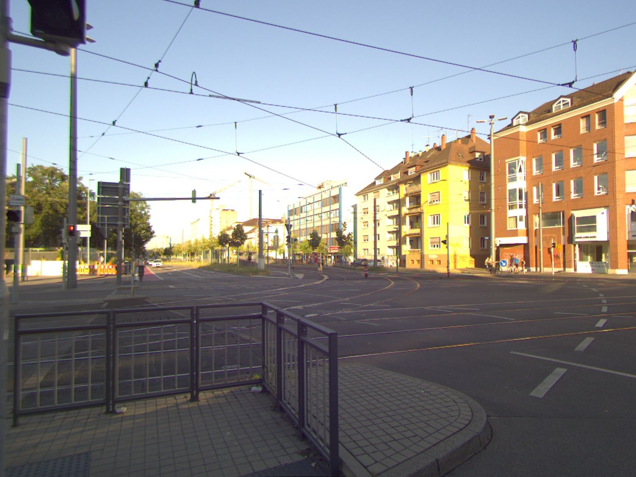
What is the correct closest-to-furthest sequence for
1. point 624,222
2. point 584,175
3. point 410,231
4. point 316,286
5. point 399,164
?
point 316,286 < point 624,222 < point 584,175 < point 410,231 < point 399,164

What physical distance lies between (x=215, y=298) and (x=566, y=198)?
43.0m

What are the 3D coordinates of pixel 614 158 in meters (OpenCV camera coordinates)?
(29.08, -7.53, 39.36)

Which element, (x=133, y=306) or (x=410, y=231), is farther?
(x=410, y=231)

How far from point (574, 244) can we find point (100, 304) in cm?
4617

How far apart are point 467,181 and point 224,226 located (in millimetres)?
36929

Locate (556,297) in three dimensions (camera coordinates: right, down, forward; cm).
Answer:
(857, 205, 1434)

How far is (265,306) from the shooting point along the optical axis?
11637mm

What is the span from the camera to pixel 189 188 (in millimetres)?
26220

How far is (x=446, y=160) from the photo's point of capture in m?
57.2

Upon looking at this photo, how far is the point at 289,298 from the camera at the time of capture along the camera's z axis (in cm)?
1352

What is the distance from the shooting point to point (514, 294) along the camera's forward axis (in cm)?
1543

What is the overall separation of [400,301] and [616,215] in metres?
37.4

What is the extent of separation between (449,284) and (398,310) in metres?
9.61

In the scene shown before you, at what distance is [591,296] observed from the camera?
14587 millimetres

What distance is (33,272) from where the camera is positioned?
37413 millimetres

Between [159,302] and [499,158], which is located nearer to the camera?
[159,302]

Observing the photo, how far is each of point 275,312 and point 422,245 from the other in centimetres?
5434

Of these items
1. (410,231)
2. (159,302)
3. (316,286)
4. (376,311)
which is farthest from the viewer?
(410,231)

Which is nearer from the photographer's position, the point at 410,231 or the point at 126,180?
the point at 126,180

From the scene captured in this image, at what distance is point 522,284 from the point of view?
19464 mm

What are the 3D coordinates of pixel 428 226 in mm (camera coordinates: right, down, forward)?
(17029, -1798, 60930)

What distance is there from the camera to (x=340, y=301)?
12.8 m
